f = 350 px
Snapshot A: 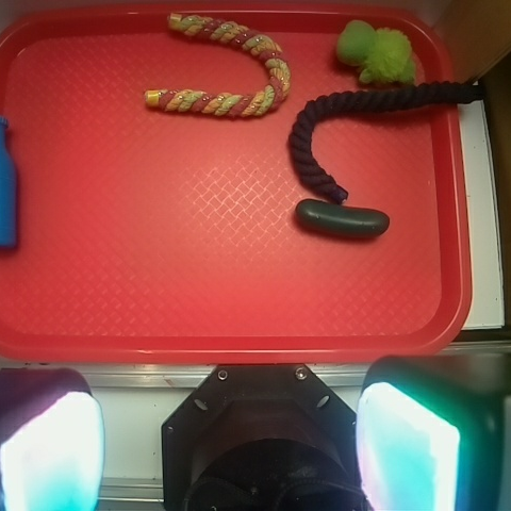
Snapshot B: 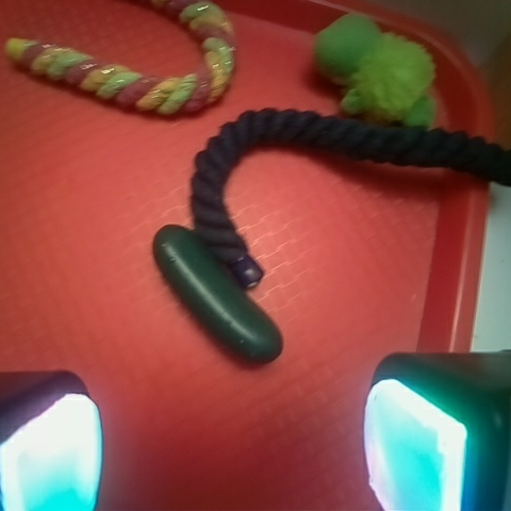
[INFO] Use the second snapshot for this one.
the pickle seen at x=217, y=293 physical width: 2.4 cm.
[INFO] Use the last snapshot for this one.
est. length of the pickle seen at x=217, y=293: 7.4 cm.
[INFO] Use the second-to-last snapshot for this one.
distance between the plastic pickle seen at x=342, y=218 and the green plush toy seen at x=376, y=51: 14.0 cm.
